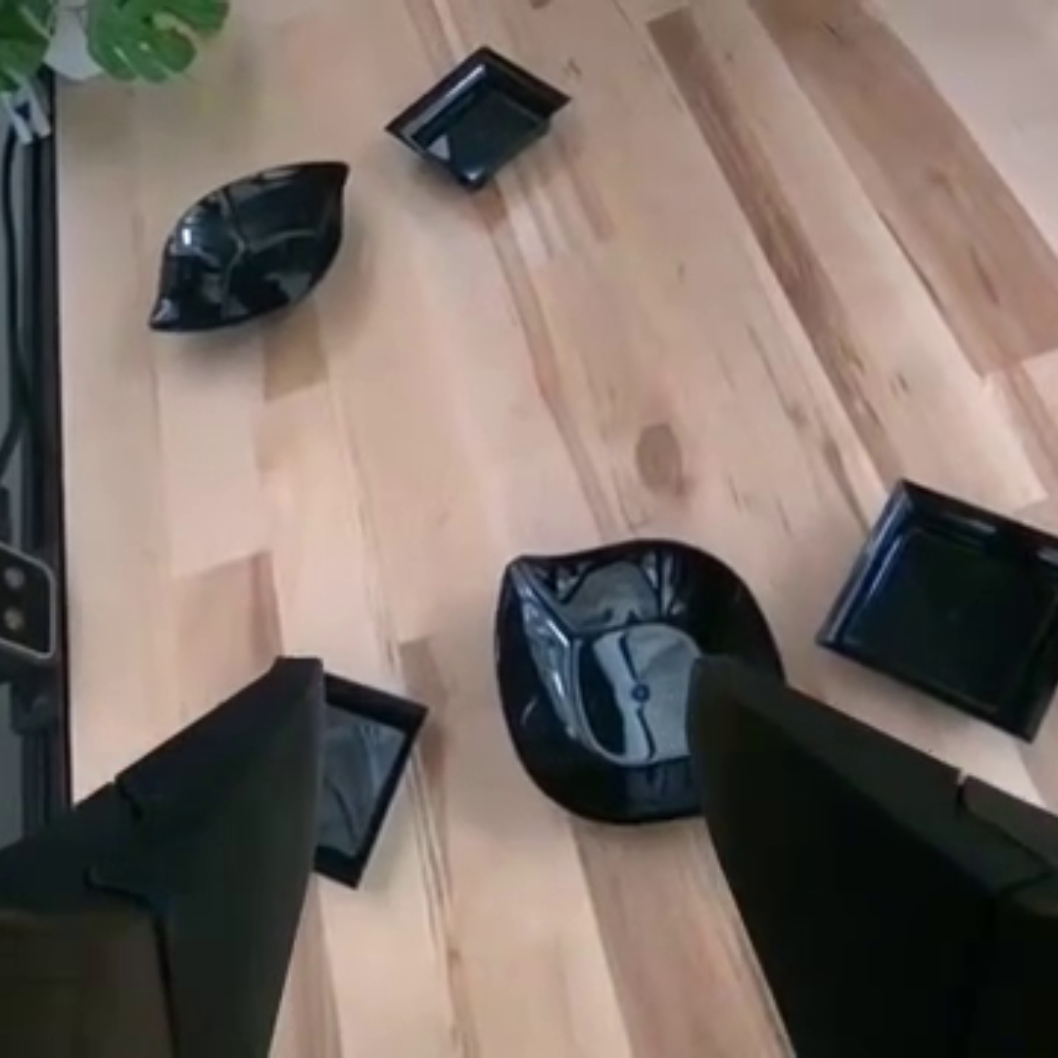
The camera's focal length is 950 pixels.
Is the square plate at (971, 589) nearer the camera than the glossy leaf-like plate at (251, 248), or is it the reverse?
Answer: The square plate.
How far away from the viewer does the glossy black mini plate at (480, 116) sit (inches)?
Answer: 17in.
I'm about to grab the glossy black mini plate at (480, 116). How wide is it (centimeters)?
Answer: 6cm.
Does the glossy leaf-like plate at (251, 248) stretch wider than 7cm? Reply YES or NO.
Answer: YES.
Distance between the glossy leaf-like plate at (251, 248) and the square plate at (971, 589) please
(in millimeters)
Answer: 316mm.
